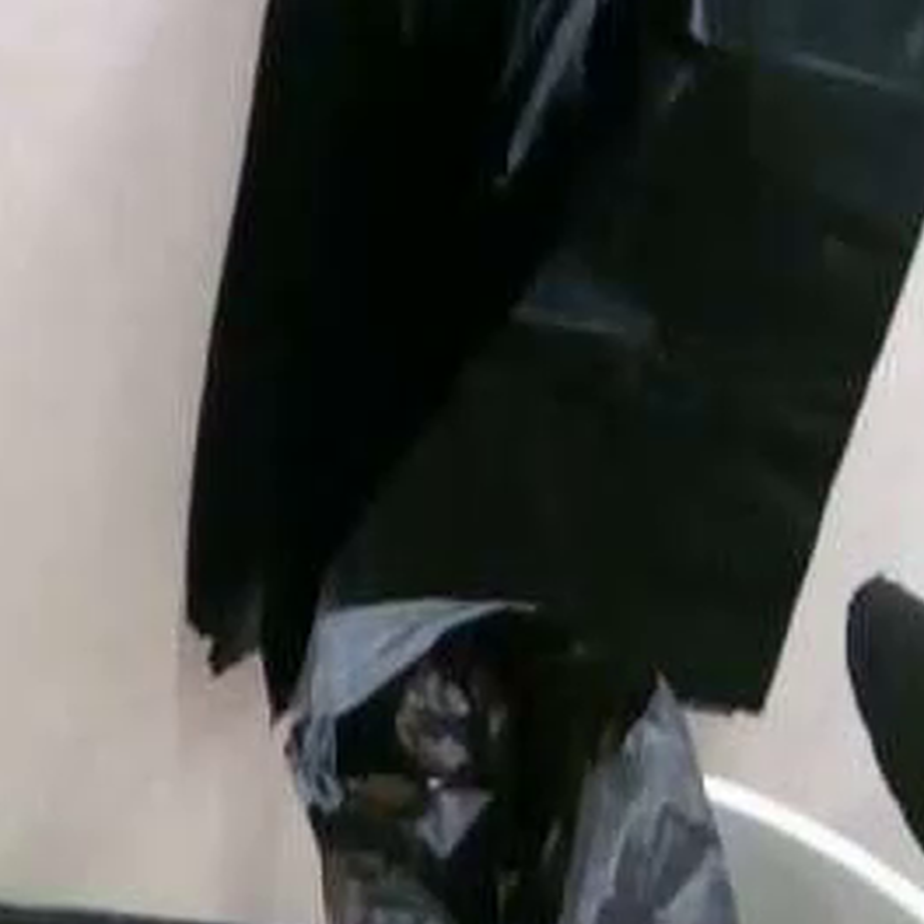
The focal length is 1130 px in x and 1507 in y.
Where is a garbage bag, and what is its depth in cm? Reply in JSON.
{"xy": [617, 47], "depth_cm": 40.4}
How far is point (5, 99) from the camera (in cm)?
48.3
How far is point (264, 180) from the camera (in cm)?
45.6
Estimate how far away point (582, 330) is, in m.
0.515
